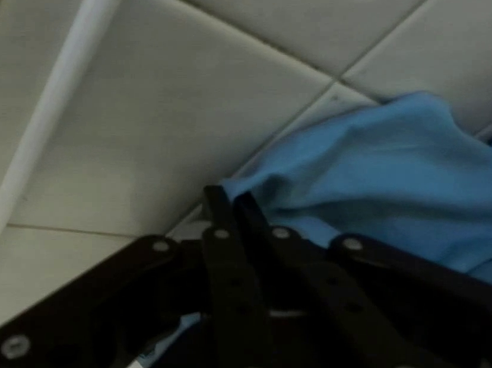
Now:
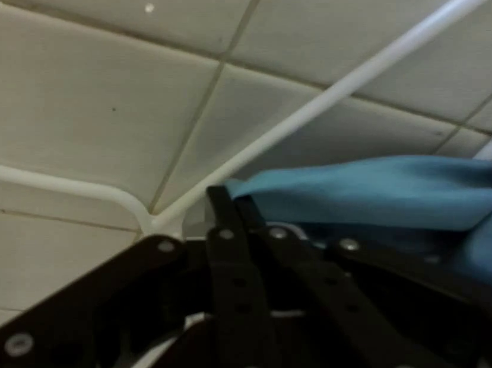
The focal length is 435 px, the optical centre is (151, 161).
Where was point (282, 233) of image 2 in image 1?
on the gripper
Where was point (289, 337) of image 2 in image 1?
on the gripper
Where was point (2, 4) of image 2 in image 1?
out of view
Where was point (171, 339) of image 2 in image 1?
on the gripper
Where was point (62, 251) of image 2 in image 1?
out of view
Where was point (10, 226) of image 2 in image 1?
out of view
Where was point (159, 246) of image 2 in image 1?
on the gripper
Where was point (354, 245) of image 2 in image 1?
on the gripper
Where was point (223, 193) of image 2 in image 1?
on the gripper
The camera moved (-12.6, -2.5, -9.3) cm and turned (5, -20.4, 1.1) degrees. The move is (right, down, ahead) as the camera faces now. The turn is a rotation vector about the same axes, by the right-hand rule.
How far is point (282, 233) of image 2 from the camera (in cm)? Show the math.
In image 1: it moves with the camera, so can't triangulate
Estimated depth ≈ 12.7 cm
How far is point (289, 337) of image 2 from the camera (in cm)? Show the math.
In image 1: it moves with the camera, so can't triangulate
Estimated depth ≈ 8.9 cm
